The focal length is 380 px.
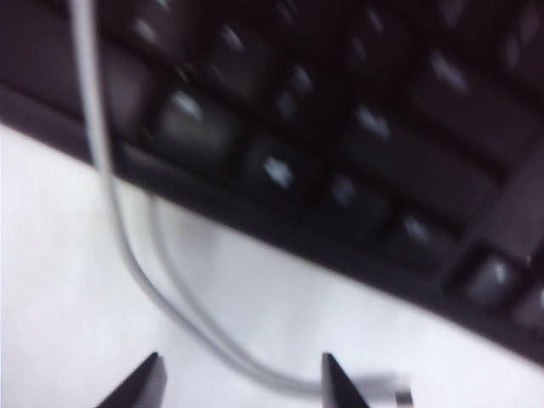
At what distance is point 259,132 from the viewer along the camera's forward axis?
0.350 ft

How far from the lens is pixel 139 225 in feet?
0.435

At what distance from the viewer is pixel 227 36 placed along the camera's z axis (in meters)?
0.097

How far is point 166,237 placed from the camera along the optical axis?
13.4cm

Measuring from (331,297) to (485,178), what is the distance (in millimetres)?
66

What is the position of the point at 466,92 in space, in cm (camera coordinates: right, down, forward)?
(4.8, -2.9, 10.0)

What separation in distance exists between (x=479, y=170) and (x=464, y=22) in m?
0.040

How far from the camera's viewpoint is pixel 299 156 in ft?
0.355

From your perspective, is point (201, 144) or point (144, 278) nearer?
point (201, 144)

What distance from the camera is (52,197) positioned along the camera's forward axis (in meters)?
0.128

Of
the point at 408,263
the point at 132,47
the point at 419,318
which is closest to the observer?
the point at 132,47

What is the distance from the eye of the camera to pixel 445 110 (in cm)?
10.2

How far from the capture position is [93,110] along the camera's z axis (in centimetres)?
10.6

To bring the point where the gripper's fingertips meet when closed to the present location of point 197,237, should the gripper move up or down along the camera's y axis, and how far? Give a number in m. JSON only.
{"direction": "up", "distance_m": 0.027}

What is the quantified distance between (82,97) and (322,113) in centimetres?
6.6

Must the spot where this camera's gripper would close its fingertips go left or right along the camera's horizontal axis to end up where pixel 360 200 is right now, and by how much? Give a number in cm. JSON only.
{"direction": "right", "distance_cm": 3.3}

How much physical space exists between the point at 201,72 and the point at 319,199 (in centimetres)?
4.7

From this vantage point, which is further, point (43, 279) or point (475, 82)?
point (43, 279)

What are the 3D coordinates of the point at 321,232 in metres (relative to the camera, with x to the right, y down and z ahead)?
(0.013, 0.009, 0.120)

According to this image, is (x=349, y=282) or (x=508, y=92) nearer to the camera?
(x=508, y=92)

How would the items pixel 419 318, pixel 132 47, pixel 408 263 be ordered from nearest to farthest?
1. pixel 132 47
2. pixel 408 263
3. pixel 419 318

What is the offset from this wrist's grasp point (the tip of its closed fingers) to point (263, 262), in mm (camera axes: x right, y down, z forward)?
(4, -17, 43)

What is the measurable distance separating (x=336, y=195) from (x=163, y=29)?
0.063m

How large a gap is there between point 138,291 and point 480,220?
11.7cm

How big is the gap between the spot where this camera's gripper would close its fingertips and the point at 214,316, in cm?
5.1

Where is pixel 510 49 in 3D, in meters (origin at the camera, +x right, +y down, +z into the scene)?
(0.057, -0.038, 0.096)

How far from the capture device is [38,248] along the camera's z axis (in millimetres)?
133
